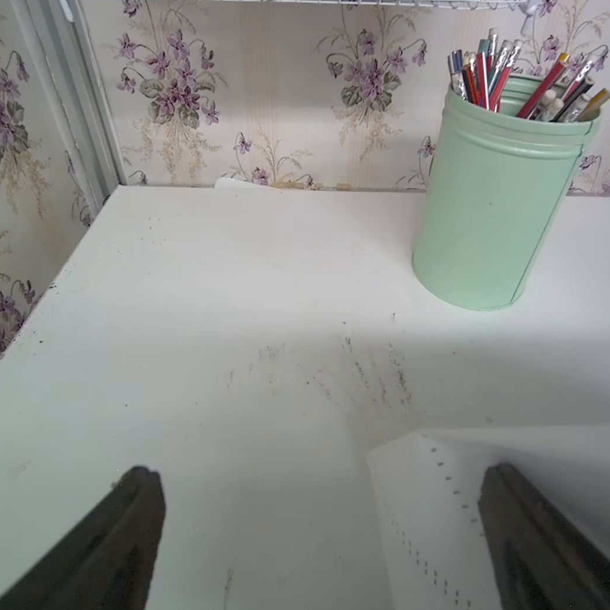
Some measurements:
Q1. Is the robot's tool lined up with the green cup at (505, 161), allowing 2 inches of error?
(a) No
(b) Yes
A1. a

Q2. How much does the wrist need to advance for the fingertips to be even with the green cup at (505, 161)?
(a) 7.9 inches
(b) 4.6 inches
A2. a

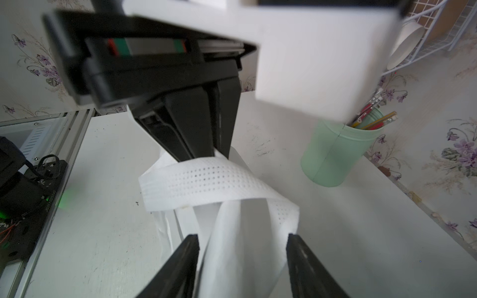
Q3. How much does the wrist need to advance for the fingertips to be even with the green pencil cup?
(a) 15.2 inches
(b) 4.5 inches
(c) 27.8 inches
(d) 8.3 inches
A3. d

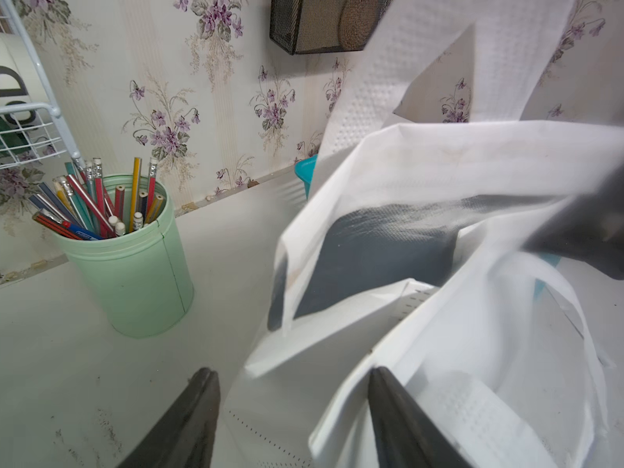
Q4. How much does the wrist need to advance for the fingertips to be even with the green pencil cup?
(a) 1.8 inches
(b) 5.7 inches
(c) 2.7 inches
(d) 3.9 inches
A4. b

